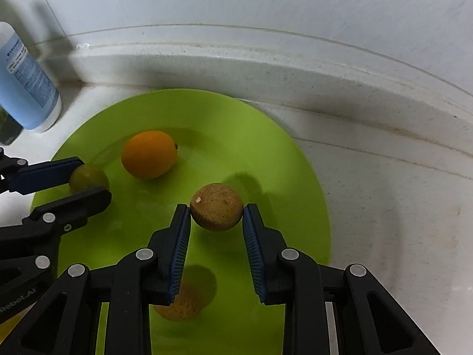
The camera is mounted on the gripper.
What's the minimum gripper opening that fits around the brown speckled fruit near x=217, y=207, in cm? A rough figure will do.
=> 3 cm
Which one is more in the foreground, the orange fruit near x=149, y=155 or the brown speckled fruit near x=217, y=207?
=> the brown speckled fruit
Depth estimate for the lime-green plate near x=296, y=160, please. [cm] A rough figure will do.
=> 14 cm
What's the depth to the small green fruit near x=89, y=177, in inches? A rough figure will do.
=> 5 in
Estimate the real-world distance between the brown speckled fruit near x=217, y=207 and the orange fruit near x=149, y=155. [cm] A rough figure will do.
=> 6 cm
